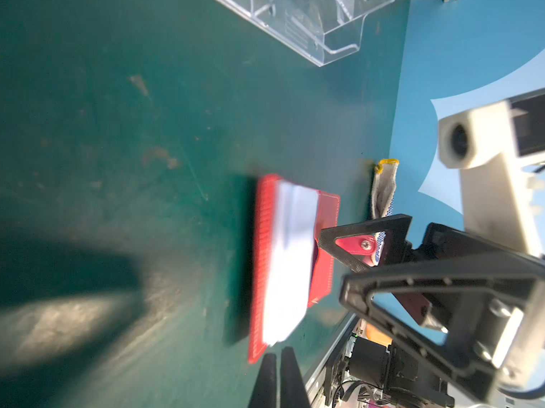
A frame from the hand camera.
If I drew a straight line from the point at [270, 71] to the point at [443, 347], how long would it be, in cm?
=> 16.4 cm
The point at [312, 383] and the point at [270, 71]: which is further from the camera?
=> The point at [312, 383]
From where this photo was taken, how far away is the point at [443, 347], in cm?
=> 11.2 cm
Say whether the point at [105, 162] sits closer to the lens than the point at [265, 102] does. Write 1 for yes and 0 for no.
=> 1
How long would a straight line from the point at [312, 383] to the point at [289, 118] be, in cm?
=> 29.8 cm
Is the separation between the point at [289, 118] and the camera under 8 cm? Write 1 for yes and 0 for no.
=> 0
